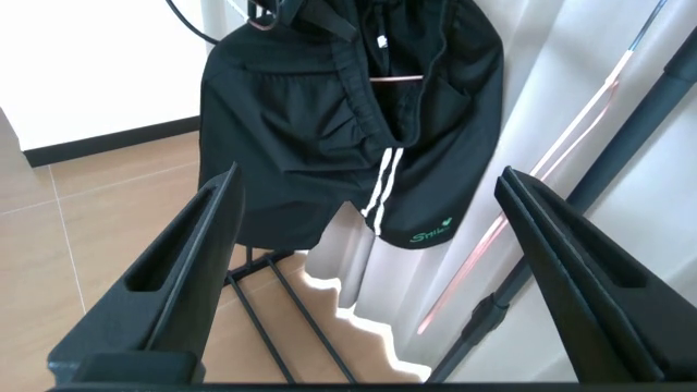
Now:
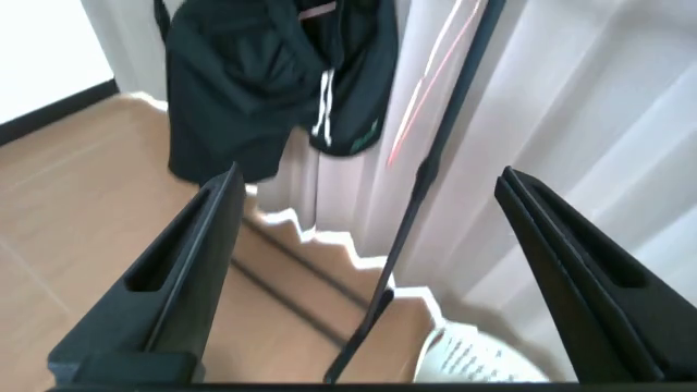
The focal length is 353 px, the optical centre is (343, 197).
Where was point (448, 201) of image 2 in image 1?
[511, 337]
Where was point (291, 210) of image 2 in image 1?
[337, 280]
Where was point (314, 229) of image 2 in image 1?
[352, 309]
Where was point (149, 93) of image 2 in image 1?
hidden
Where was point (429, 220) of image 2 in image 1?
[483, 350]
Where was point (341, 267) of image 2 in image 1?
[369, 364]
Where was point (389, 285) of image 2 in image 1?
out of view
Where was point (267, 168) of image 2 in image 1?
[303, 238]
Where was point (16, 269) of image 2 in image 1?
[66, 266]
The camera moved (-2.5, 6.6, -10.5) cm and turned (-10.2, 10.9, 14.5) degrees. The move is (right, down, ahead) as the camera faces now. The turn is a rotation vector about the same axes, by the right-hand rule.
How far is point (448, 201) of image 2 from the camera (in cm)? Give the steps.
Match in image 1: (511, 337)
Lens distortion: small
Without the rotation = (511, 337) rotated by (10.2, -10.9, -14.5) degrees = (448, 229)
Parallax in y = 229 - 201 = 28 px
Pixels from centre = 229 - 197 = 32 px
Depth = (focal length * move down - pixels from centre * move ahead) / parallax = (353 * 6.6 - 32 * (-10.5)) / 28 = (2329.8 - (-336)) / 28 = 2665.8 / 28 = 95.2 cm
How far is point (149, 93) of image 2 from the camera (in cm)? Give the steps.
Match in image 1: hidden, so can't triangulate
Depth by eye: about 178.6 cm
